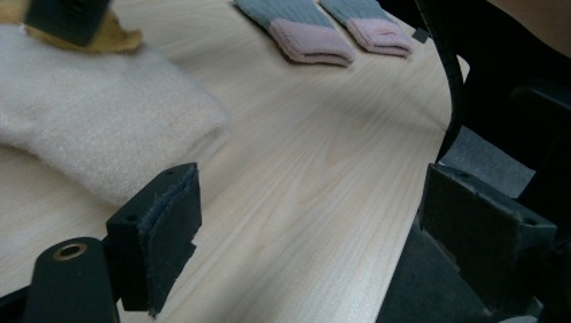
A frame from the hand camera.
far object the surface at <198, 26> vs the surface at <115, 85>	the surface at <198, 26>
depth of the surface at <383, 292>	158 mm
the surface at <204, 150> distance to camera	170 mm
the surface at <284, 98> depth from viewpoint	236 mm
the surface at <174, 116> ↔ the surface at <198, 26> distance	140 mm
